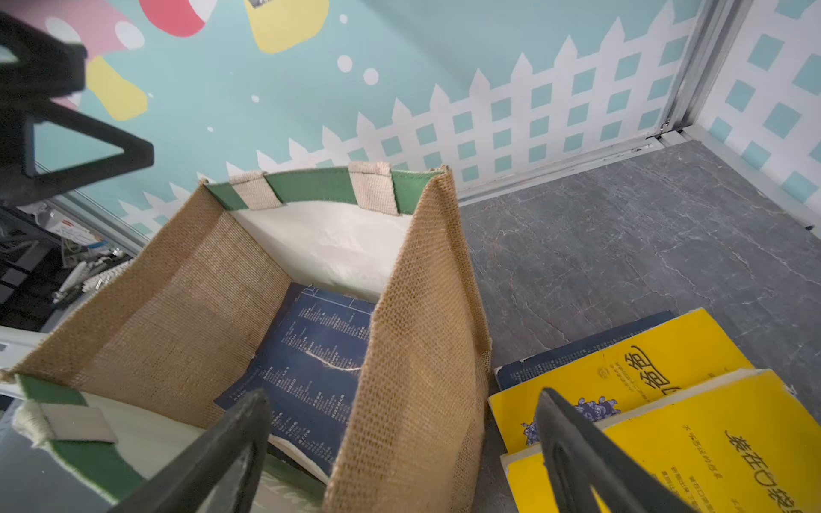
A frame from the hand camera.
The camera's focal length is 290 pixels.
To move the yellow book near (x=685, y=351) off the picture by the shortest route, should it be slid right or left? Answer: Right.
Would cropping away the right half of this picture keep the yellow book in view? Answer: No.
Suppose someone pokes the canvas bag near (x=158, y=344) so it slides right in the picture; does it go away from the centre or toward the centre of the frame? Answer: Toward the centre.
